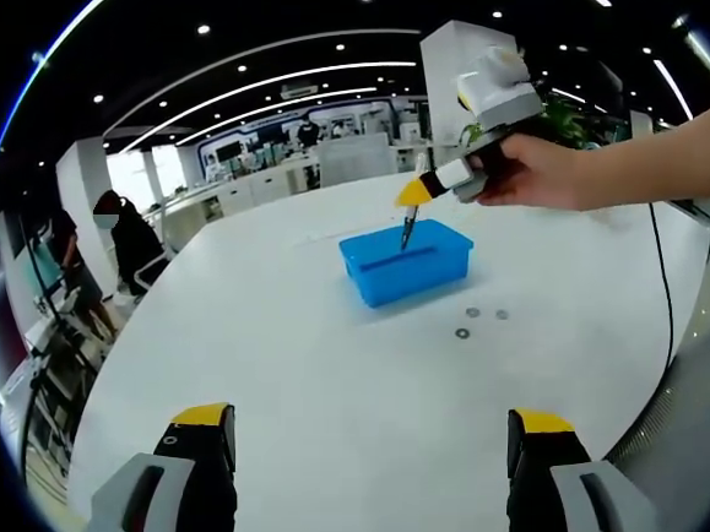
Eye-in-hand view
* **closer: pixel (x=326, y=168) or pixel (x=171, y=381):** Pixel (x=171, y=381)
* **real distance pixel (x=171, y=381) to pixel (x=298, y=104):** 6.1m
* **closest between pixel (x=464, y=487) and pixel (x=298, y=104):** Pixel (x=464, y=487)
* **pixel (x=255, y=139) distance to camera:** 5.0m
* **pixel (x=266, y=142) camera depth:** 5.0m
